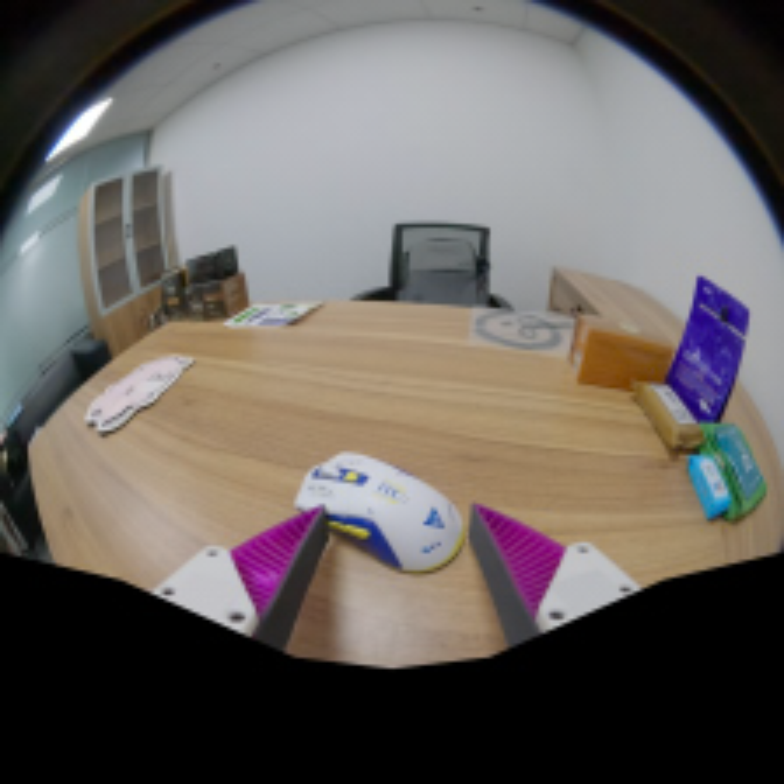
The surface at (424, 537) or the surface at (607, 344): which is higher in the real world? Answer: The surface at (607, 344)
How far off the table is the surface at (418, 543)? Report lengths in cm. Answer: 2.3cm
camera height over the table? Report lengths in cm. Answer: 19.0cm
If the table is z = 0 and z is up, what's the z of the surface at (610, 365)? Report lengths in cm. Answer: 3.1cm
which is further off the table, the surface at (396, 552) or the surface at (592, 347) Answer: The surface at (592, 347)
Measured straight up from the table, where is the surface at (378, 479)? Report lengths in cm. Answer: 4.3cm
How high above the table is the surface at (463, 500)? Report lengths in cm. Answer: 0.0cm
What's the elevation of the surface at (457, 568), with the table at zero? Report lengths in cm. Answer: 0.0cm
